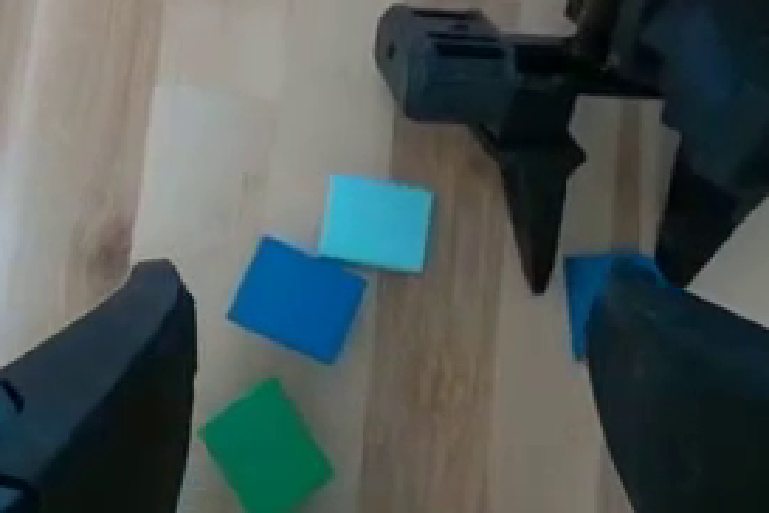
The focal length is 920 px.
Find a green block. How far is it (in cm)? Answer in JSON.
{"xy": [269, 452], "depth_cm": 29.1}
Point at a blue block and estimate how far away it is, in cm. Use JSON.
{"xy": [299, 294], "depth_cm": 30.0}
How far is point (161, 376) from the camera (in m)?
0.087
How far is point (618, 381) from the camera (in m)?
0.095
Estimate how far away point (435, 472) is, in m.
0.319
